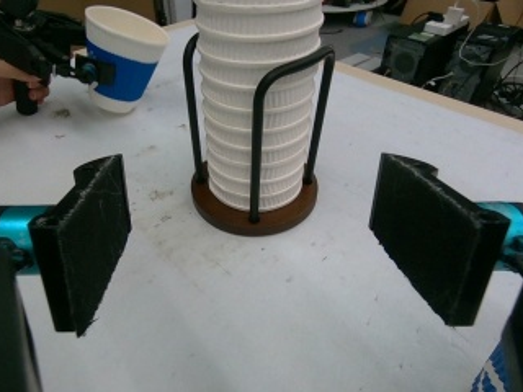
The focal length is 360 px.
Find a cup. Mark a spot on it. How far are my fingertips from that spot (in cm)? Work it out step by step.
Where the fingertips would meet: at (250, 222), depth ≈ 11.2 cm
Cup: at (126, 40), depth ≈ 34.7 cm
Ahead = object depth - fingertip depth = 34.7 - 11.2 = 23.5 cm
Right of the fingertips ≈ -10.2 cm
Down from the fingertips ≈ -16.2 cm
Total distance = √(ahead² + right² + down²) = √(23.5² + (-10.2)² + (-16.2)²) = 30.3 cm
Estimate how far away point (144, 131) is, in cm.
39.1
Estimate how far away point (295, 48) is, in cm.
19.9
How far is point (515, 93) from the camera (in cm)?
167.3
